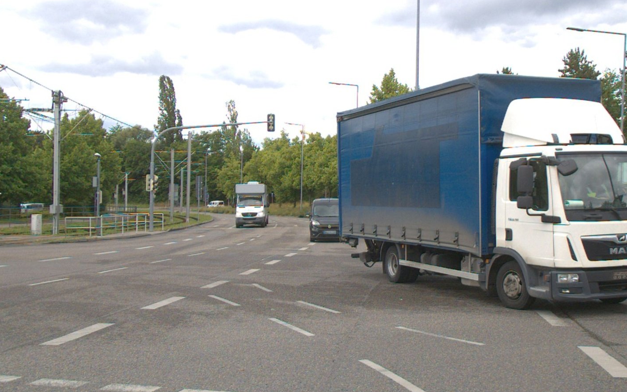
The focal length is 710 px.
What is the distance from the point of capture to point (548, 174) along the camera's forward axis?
10.3m

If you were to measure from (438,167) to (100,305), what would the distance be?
246 inches

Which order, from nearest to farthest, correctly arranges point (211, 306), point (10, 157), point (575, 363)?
1. point (575, 363)
2. point (211, 306)
3. point (10, 157)

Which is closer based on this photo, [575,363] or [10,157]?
[575,363]

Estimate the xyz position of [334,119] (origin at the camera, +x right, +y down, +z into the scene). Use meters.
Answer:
(0.52, -1.82, 17.70)

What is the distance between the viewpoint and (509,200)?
10627 mm

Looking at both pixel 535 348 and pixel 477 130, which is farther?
pixel 477 130

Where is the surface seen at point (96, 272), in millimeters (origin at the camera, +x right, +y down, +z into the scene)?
(-5478, 1839, 18232)

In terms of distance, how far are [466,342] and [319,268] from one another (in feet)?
35.2

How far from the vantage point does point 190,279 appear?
16.3m

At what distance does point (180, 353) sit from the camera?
7.72 m

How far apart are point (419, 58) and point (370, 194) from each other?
51.5 feet

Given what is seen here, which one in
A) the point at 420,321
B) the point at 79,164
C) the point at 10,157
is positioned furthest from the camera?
the point at 79,164

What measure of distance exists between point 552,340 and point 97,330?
18.6 ft

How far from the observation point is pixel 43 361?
737cm

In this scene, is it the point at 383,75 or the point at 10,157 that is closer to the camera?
the point at 383,75

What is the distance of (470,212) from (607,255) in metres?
2.29

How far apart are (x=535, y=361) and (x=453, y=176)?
5562 millimetres

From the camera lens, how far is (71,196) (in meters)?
71.2

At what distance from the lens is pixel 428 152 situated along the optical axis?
13191 millimetres

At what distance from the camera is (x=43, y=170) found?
63761 millimetres

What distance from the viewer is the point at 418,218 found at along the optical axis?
45.2 ft

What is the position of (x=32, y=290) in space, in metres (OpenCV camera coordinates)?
(-5.45, 1.74, 14.05)
